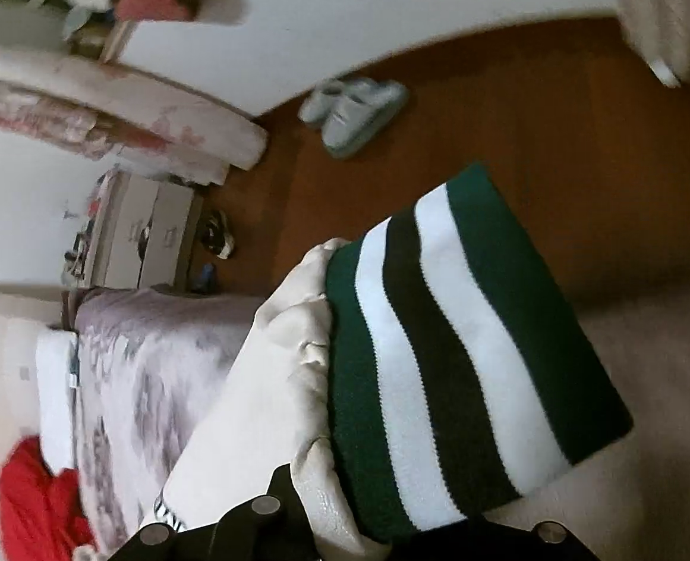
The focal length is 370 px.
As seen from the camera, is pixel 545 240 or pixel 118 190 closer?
pixel 545 240

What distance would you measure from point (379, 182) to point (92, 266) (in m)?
1.03

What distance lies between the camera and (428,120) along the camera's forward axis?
735 mm

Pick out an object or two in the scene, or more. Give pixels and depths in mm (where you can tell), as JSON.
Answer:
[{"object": "brown wooden floor", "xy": [621, 131]}, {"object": "floral bedspread", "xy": [149, 364]}, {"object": "cardboard box", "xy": [146, 229], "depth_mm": 1276}, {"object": "red garment", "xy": [35, 523]}]

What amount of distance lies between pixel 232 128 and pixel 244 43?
1.178ft

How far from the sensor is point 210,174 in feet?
4.18

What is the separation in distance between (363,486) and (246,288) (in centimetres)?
102.6

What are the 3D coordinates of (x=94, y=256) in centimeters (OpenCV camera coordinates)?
(-89.8, -12.8, 110.2)

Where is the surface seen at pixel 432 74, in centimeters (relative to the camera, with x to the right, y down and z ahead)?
(19.9, -49.9, 75.6)

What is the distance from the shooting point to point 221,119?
3.622 feet

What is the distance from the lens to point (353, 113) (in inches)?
31.74

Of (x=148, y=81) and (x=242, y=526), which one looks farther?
(x=148, y=81)

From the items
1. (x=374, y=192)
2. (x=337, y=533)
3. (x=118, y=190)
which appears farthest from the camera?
(x=118, y=190)

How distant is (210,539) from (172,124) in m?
1.20

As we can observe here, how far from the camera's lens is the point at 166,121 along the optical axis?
0.97 m

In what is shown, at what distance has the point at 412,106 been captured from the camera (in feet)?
2.54

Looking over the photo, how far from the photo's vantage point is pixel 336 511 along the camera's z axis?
6.0 cm

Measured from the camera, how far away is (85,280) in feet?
3.53
